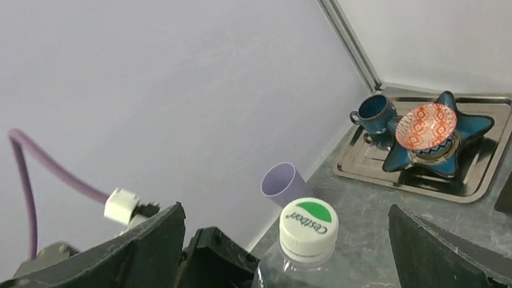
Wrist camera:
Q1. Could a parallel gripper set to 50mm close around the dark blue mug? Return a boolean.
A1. False

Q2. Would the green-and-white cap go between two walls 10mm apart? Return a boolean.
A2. False

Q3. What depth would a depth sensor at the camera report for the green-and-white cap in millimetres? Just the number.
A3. 193

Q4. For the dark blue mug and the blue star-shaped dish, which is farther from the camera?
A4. dark blue mug

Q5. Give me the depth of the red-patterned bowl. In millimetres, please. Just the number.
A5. 731

